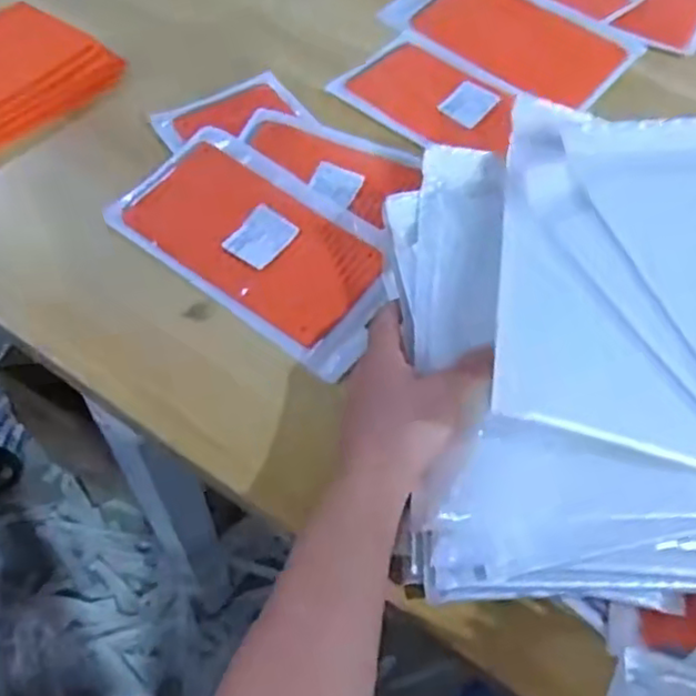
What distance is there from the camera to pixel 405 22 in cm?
72.8

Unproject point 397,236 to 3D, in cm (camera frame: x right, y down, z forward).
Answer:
(3.4, -7.6, 49.6)

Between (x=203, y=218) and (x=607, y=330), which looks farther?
(x=203, y=218)

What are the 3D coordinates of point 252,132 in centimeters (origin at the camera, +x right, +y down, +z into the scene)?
(-8.1, -18.2, 61.1)

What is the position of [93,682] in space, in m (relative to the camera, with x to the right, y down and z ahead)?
(-0.362, 0.475, 1.015)

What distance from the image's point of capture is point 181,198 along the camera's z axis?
57.0 centimetres

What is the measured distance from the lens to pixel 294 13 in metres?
0.725

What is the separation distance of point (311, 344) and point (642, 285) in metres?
0.221

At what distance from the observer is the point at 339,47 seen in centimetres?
70.7

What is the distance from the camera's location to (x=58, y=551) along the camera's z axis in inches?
42.76

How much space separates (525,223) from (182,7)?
1.538 feet

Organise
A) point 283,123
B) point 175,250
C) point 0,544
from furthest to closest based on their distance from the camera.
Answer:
point 0,544 → point 283,123 → point 175,250

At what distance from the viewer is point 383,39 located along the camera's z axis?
719 millimetres

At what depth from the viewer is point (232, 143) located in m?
0.594

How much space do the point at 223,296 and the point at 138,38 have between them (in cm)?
31.3

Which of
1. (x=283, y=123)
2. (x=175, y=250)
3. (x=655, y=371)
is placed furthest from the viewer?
(x=283, y=123)

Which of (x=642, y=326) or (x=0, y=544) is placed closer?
(x=642, y=326)

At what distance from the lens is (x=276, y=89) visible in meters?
0.652

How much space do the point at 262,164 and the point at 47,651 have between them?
812 millimetres

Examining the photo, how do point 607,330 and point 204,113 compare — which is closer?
point 607,330

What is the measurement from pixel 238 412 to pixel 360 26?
44.4 centimetres

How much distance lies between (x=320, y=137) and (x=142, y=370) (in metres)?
0.266

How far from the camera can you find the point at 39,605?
3.451 ft
